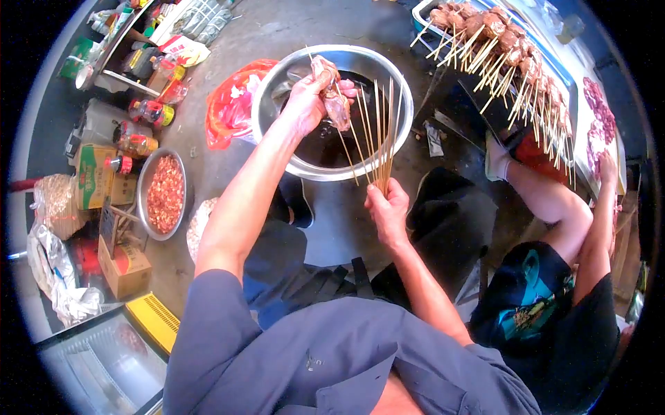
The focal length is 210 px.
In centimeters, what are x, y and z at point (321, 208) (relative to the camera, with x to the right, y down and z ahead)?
(-3.6, -1.9, 80.9)

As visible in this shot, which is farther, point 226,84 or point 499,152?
point 226,84

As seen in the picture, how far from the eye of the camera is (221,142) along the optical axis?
590 millimetres

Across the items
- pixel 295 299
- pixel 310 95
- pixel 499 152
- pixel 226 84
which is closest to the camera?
pixel 310 95

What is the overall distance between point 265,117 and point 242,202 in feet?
0.938

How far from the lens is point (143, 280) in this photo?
2.803ft

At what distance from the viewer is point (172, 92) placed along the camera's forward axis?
740 millimetres

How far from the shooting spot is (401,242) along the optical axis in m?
0.345

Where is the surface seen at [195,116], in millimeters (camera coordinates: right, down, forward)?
(-717, -508, 872)

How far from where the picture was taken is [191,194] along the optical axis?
81.2cm

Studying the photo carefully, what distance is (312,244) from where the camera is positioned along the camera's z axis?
0.812 metres

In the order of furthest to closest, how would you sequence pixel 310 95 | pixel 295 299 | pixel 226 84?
pixel 226 84, pixel 295 299, pixel 310 95

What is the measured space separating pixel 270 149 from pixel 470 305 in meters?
0.992

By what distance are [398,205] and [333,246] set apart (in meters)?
0.480

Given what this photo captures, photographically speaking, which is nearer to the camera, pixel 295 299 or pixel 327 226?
pixel 295 299

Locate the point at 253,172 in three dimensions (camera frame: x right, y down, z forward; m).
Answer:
(-0.112, -0.058, 0.289)

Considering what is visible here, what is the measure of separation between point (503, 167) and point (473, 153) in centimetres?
22.8

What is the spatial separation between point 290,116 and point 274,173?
92mm

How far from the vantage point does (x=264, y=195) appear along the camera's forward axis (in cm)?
30.8

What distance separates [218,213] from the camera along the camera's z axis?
263mm

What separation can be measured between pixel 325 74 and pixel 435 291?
0.421 metres

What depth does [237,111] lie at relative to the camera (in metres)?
0.610
